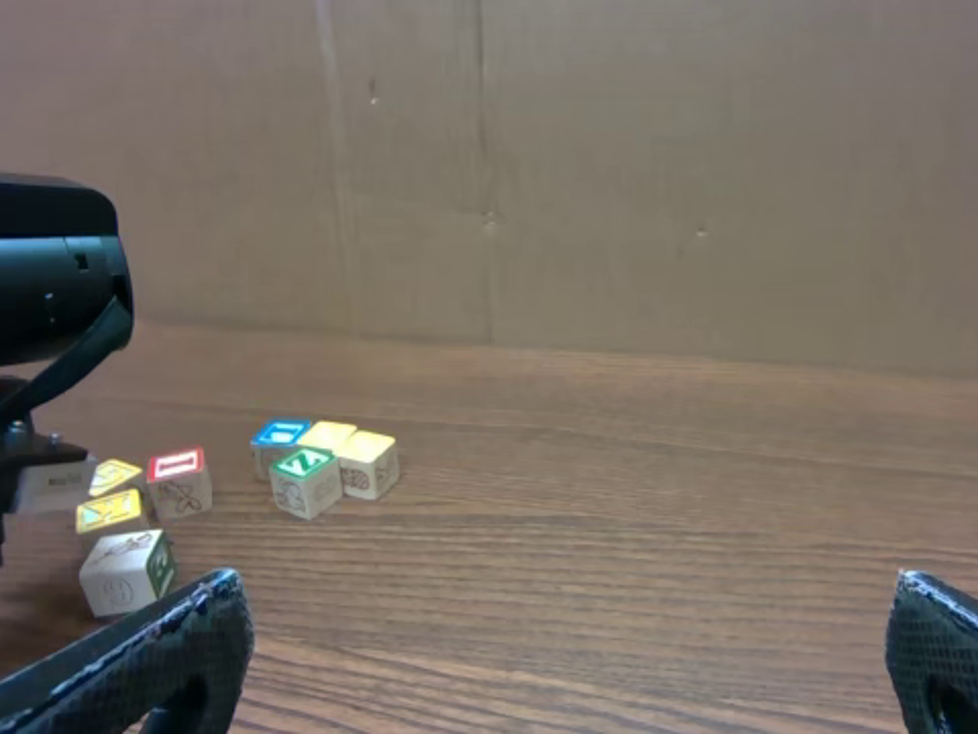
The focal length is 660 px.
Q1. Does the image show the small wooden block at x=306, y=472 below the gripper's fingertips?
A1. No

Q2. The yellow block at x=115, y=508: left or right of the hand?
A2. Left

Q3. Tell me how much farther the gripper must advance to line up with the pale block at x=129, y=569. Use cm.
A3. 18.0 cm

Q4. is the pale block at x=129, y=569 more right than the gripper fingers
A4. No

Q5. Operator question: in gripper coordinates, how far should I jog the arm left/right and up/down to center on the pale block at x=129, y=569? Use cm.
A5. Left 21.7 cm, down 15.7 cm

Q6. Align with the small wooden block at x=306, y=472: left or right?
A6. Left

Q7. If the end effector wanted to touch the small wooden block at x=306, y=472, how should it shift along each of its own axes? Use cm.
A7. Left 15.8 cm, down 15.3 cm, forward 26.2 cm

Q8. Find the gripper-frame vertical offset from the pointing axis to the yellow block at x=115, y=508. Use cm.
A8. Down 15.4 cm

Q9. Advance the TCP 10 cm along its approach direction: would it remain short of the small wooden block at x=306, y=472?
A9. Yes

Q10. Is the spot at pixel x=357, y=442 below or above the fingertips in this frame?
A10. Above

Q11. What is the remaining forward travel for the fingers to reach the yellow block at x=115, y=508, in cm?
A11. 22.6 cm

